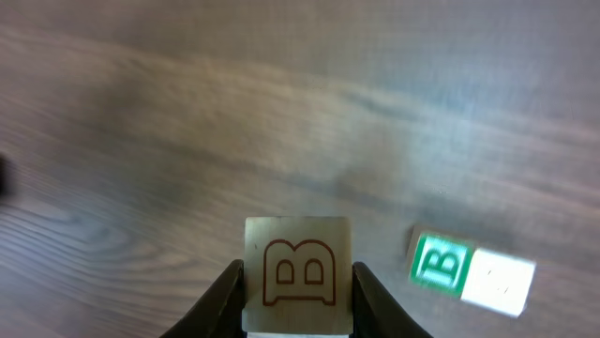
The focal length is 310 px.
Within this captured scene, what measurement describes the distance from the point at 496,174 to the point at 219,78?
0.682ft

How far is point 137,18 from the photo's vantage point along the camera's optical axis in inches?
10.25

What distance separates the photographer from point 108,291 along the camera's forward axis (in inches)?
10.95

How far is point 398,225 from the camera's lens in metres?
0.208

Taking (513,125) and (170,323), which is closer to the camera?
(513,125)

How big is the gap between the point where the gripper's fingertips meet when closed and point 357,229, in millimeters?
128

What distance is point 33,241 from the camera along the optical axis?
11.88 inches

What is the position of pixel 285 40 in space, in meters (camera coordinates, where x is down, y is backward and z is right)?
(-0.094, -0.225, -0.009)

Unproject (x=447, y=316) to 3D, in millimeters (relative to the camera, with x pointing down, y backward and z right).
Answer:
(99, -201, 100)

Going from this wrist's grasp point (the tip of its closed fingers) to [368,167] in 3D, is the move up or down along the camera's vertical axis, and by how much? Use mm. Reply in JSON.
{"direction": "up", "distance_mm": 35}

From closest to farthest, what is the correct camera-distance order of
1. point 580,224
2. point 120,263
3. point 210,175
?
point 580,224
point 210,175
point 120,263

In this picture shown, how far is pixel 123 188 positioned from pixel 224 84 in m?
0.132

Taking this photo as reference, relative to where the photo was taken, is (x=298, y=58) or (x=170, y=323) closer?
(x=298, y=58)

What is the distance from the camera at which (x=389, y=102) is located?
0.207 meters

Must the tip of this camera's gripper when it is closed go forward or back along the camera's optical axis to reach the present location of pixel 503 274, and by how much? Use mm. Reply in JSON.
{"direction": "forward", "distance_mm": 70}

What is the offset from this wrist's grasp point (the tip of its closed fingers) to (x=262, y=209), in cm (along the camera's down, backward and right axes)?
(-0.2, -14.0, -2.7)

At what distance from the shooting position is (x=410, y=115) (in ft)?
0.668

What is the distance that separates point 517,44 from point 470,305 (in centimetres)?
16.8

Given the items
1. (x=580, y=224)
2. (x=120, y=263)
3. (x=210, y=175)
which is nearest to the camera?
(x=580, y=224)

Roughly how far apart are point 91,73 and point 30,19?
93mm

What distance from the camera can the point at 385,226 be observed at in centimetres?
21.0

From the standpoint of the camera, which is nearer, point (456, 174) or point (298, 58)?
point (456, 174)

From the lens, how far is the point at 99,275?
28.0 centimetres

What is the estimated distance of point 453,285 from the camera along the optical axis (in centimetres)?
17.2

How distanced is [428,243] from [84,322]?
0.318 metres

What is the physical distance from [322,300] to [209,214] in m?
0.180

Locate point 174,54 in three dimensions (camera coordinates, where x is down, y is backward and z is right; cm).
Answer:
(-9.4, -25.1, -10.2)
